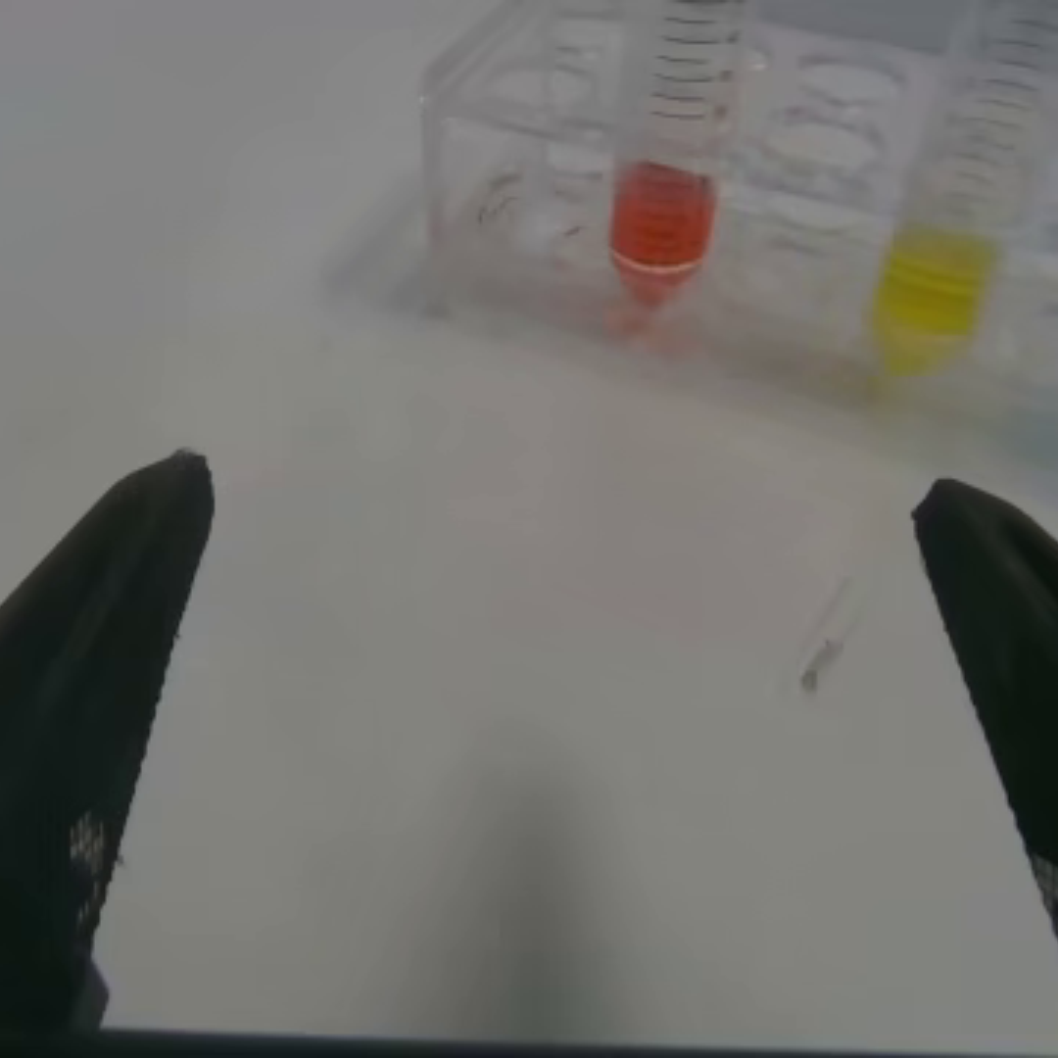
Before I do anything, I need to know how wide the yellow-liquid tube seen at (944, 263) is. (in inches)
1.0

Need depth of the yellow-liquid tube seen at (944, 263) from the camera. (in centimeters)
23.0

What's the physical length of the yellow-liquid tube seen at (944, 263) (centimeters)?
3.7

